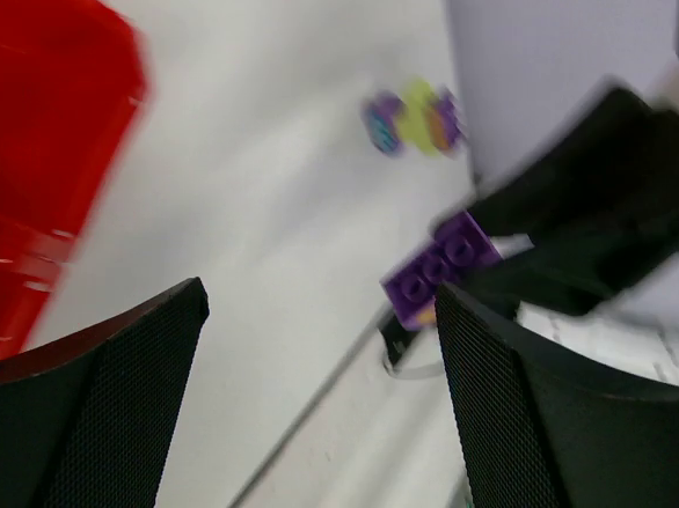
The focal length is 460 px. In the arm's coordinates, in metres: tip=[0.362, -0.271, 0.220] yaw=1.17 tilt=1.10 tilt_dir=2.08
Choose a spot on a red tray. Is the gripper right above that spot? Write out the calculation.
Red tray: pixel (55, 82)
Going straight down, the gripper lands at: (72, 237)
Error right in the image ≈ -0.009 m
Error up in the image ≈ 0.093 m
Image right, in the arm's axes = (cos(yaw), sin(yaw)) = (cos(1.17), sin(1.17)) = (0.390, 0.921)
Image up, in the arm's axes = (-sin(yaw), cos(yaw)) = (-0.921, 0.390)
Move = error right × image right + error up × image up = -0.009 × (0.390, 0.921) + 0.093 × (-0.921, 0.390) = (-0.089, 0.028) m
Target = tip + move = (0.362, -0.271) + (-0.089, 0.028) = (0.273, -0.243) m
Length of the move = √((-0.089)² + 0.028²) = 0.093 m
Lined up (within 0.02 m)? 0.093 ≥ 0.02, so no
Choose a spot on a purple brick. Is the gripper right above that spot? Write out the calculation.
Purple brick: pixel (459, 248)
Going straight down, the gripper lands at: (72, 237)
Error right in the image ≈ 0.104 m
Error up in the image ≈ 0.003 m
Image right, in the arm's axes = (cos(yaw), sin(yaw)) = (cos(1.17), sin(1.17)) = (0.390, 0.921)
Image up, in the arm's axes = (-sin(yaw), cos(yaw)) = (-0.921, 0.390)
Move = error right × image right + error up × image up = 0.104 × (0.390, 0.921) + 0.003 × (-0.921, 0.390) = (0.038, 0.097) m
Target = tip + move = (0.362, -0.271) + (0.038, 0.097) = (0.400, -0.174) m
Length of the move = √(0.038² + 0.097²) = 0.104 m
Lined up (within 0.02 m)? 0.104 ≥ 0.02, so no
